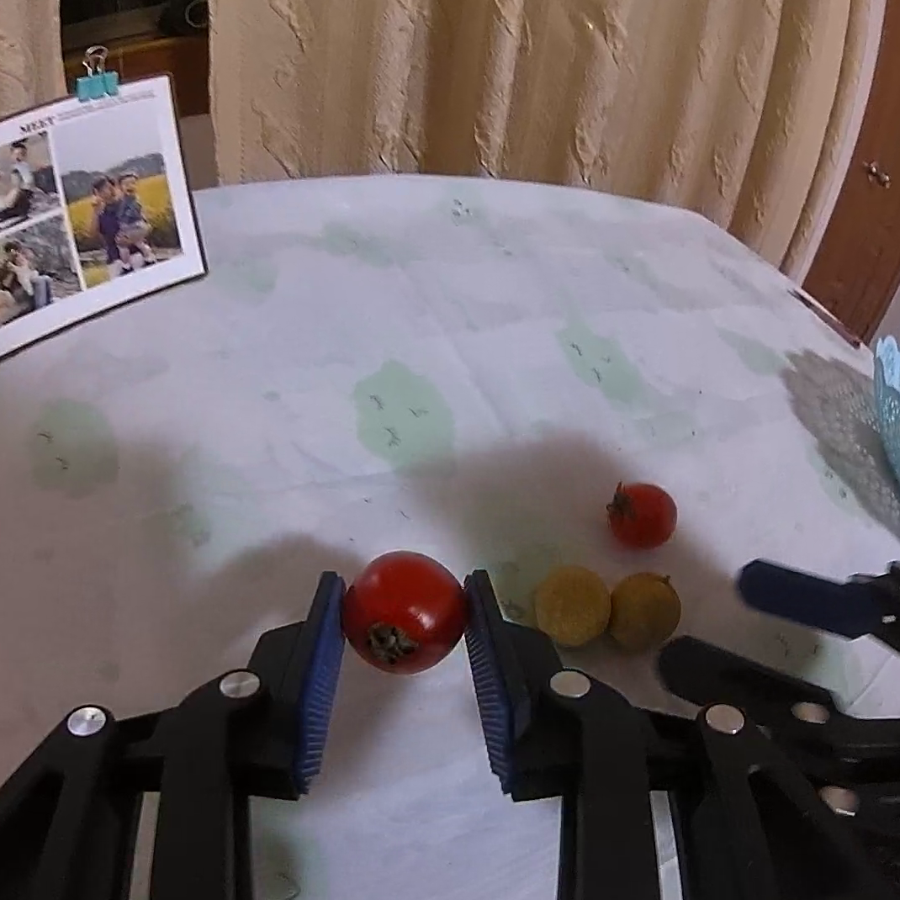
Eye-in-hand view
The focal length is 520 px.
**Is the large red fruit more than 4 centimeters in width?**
No

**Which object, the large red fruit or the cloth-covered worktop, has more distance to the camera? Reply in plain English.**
Measured from the camera, the farther of the large red fruit and the cloth-covered worktop is the cloth-covered worktop.

